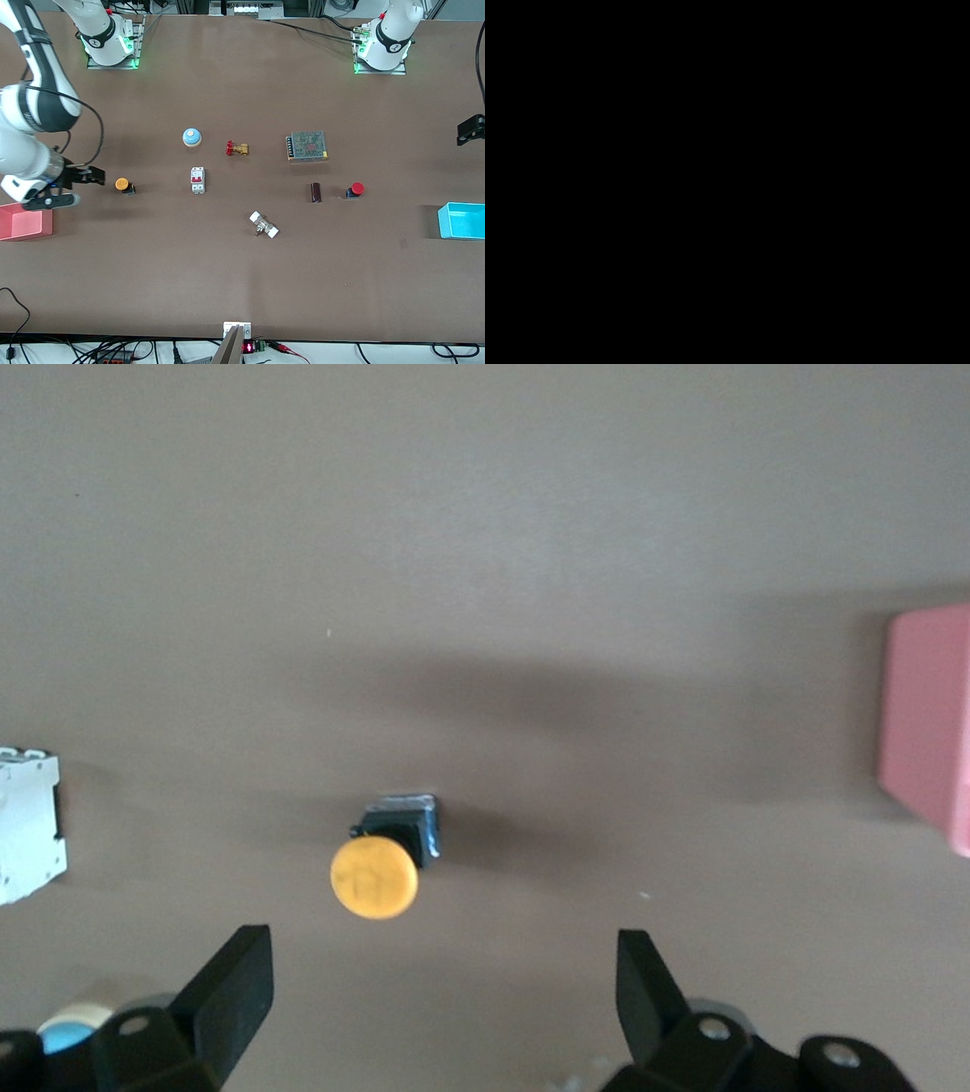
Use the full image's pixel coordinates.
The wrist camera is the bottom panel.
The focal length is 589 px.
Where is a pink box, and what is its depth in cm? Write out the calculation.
Location: (928, 722)
Edge pixels: (923, 610), (923, 818)
Span in the image = 818 - 610 = 208 px
Real span ~ 9.6 cm
Depth = focal length * real span / span in the image = 589 * 9.6 / 208 = 27.2 cm
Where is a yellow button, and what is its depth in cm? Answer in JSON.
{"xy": [376, 872], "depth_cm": 25.8}
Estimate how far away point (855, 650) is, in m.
0.298
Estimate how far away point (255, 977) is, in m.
0.139
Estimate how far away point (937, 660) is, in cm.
25.6
